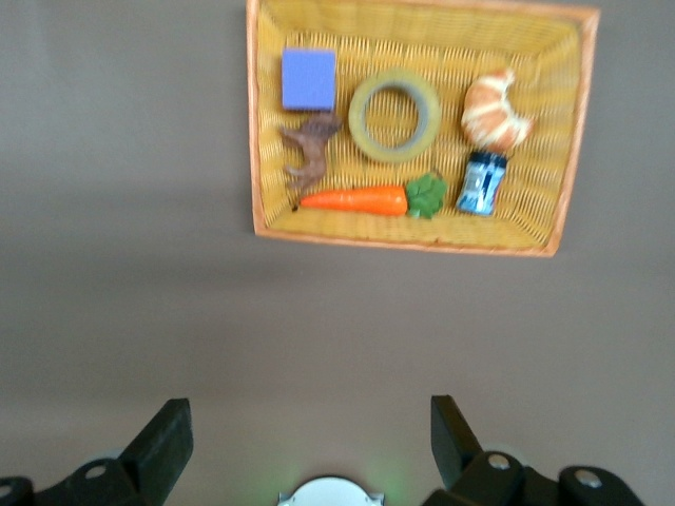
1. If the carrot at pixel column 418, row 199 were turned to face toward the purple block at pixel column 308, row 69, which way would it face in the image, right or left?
Left
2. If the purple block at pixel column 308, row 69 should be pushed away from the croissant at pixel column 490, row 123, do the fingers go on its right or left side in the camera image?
Right
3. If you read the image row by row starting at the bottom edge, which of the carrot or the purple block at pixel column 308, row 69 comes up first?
The carrot
